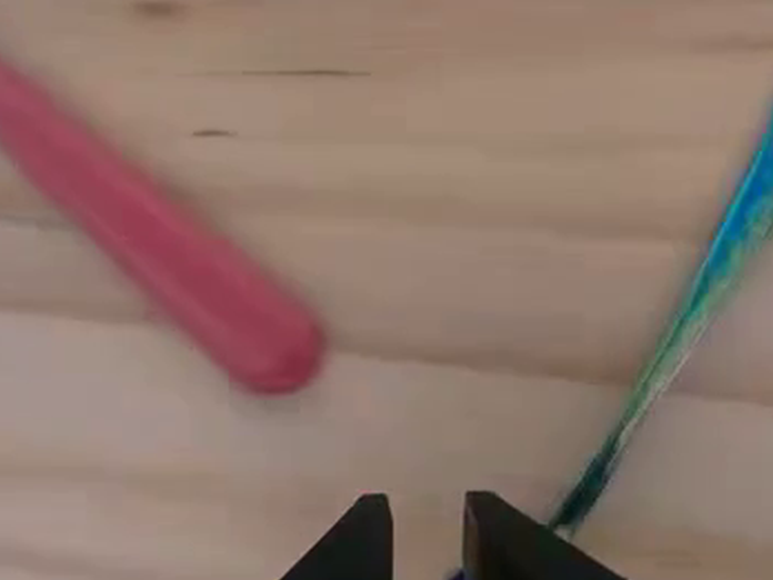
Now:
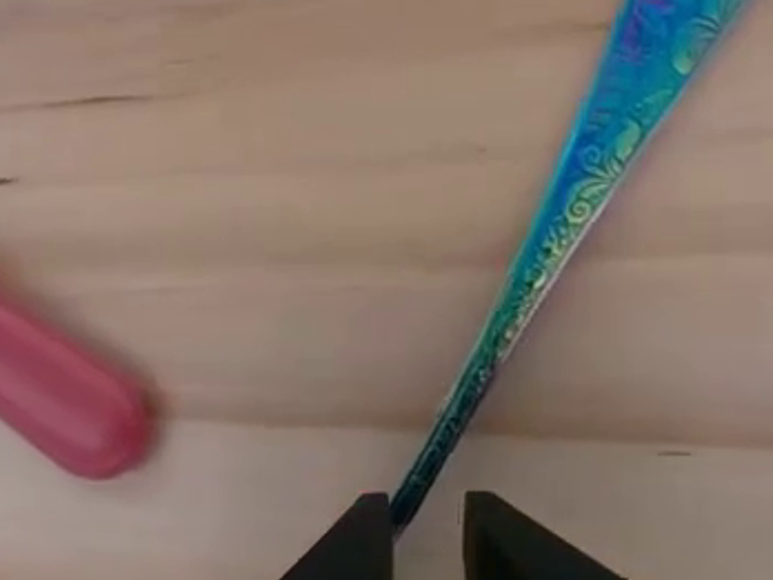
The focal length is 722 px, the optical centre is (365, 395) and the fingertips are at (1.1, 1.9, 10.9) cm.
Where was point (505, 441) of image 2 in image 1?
[676, 397]
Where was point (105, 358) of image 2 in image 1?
[287, 294]
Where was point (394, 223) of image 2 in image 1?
[581, 198]
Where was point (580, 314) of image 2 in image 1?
[759, 293]
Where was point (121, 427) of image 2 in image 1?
[292, 355]
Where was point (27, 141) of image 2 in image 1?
[242, 101]
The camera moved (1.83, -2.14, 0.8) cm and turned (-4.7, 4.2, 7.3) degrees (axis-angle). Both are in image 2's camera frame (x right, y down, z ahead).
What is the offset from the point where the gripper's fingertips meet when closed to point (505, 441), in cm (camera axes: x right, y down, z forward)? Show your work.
Match in image 1: (676, 397)
Lens distortion: small
Without the rotation = (676, 397) rotated by (4.7, -4.2, -7.3) degrees = (611, 303)
Shift in y = 303 - 441 = -138 px
Pixels from centre = 303 - 395 = -92 px
Depth = (focal length * move down - pixels from centre * move ahead) / shift = (722 * (-2.14) - (-92) * 0.8) / (-138) = (-1545.08 - (-73.6)) / (-138) = -1471.48 / (-138) = 10.7 cm
Right of the camera = (x - centre x) * depth / focal length = (505 - 365) * 10.7 / 722 = 2.1 cm
Down from the camera = (y - centre y) * depth / focal length = (441 - 395) * 10.7 / 722 = 0.7 cm
From the fingertips = (right, down, depth) - fingertips = (2.1, 0.7, 10.7) - (1.1, 1.9, 10.9) = (1.0, -1.2, -0.2) cm
Between the fingers? maybe
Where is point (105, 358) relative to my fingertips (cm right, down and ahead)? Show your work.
Match in image 1: (287, 294)
Lens distortion: small
Without the rotation = (287, 294) rotated by (4.7, -4.2, -7.3) degrees = (215, 246)
Shift in y = 246 - 358 = -112 px
Pixels from centre = 246 - 395 = -149 px
Depth = (focal length * move down - pixels from centre * move ahead) / shift = (722 * (-2.14) - (-149) * 0.8) / (-112) = (-1545.08 - (-119.2)) / (-112) = -1425.88 / (-112) = 12.7 cm
Right of the camera = (x - centre x) * depth / focal length = (105 - 365) * 12.7 / 722 = -4.6 cm
Down from the camera = (y - centre y) * depth / focal length = (358 - 395) * 12.7 / 722 = -0.7 cm
From the fingertips = (right, down, depth) - fingertips = (-4.6, -0.7, 12.7) - (1.1, 1.9, 10.9) = (-5.7, -2.6, 1.8) cm
Between the fingers? no
